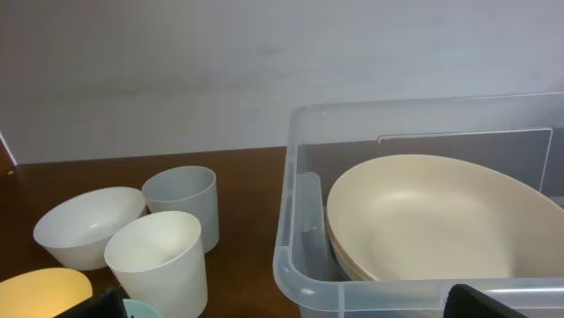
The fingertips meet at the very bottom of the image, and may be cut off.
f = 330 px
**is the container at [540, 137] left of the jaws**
no

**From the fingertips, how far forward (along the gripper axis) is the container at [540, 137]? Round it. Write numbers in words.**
twenty-eight centimetres

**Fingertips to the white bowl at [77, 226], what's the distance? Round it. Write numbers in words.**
forty-one centimetres

